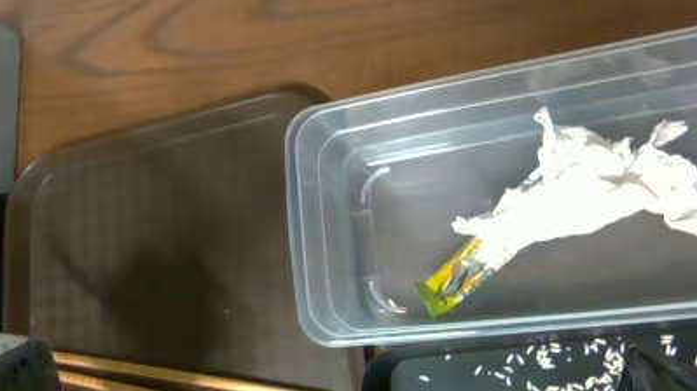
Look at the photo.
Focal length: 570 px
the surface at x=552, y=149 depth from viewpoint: 32cm
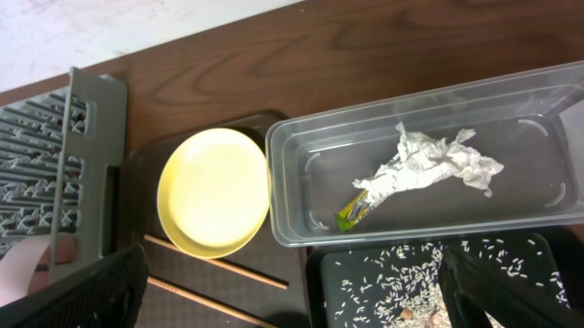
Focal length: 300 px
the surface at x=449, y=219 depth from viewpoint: 34cm
